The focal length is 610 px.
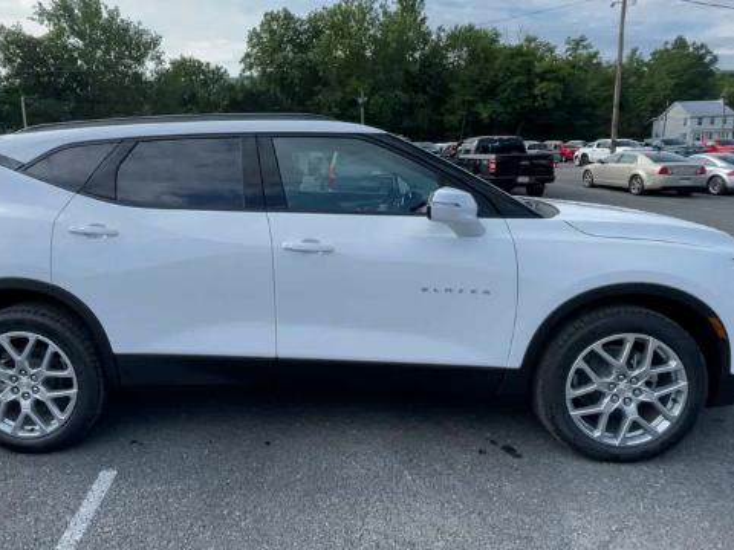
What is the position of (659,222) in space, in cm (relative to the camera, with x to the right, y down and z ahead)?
(158, -29, 341)

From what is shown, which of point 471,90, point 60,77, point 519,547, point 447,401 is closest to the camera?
point 519,547

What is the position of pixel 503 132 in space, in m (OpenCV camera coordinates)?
(16.00, -16.82, 73.09)

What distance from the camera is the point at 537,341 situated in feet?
10.4

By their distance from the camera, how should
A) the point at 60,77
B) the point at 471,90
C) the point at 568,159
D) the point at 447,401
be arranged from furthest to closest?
the point at 471,90
the point at 60,77
the point at 568,159
the point at 447,401

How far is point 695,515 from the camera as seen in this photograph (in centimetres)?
282

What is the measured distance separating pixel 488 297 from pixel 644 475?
118cm

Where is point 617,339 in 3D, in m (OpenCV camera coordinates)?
(1.26, 0.33, 3.19)

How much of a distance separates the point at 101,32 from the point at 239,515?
67445mm

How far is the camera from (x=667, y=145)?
41.1m

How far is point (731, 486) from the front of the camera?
3.05m

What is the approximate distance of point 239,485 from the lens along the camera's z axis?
296 cm

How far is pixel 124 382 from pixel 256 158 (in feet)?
4.61

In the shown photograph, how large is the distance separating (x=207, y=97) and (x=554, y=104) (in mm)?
38996

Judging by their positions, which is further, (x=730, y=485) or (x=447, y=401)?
(x=447, y=401)

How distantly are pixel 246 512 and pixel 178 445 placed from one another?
2.58 ft

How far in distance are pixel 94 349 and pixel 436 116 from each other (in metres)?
71.0

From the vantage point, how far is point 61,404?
321 centimetres

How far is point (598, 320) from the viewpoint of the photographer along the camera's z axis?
3.13 meters

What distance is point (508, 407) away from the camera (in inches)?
153

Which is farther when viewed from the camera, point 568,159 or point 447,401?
point 568,159

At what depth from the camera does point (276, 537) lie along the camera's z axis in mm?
2580

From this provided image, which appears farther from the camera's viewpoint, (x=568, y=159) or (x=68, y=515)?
(x=568, y=159)
